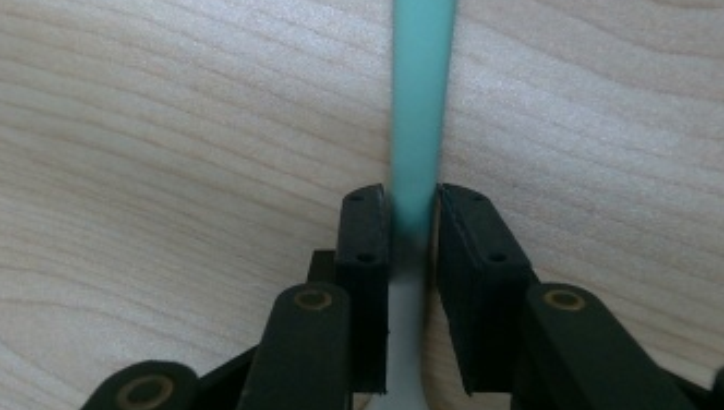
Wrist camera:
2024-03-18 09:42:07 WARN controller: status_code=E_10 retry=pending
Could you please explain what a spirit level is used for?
A spirit level is used to check whether a surface is perfectly horizontal or vertical.
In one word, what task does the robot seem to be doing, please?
Grasping
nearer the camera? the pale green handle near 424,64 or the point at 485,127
The pale green handle near 424,64.
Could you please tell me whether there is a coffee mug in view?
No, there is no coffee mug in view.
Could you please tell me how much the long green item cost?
I'm sorry, but I can't tell its price from the photo.
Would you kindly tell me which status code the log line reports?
The log line reports the status code E_10.
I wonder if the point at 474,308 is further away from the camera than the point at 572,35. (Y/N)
N.
